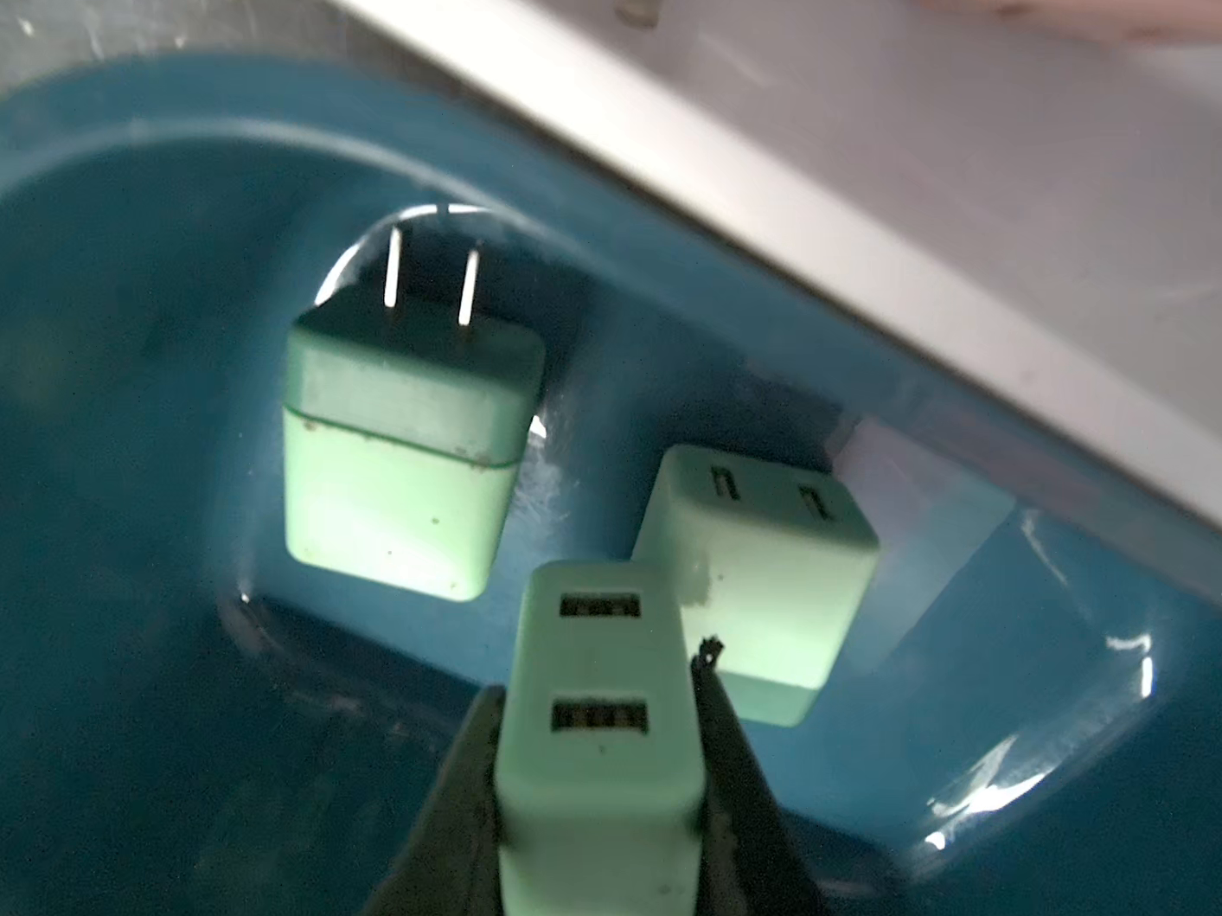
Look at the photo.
the mint green plug near (408, 388) how wide
Measure in metres. Round it.
Around 0.04 m
Depth of the mint green plug near (408, 388) from the viewer? Measure in metres. Round it.
Around 0.10 m
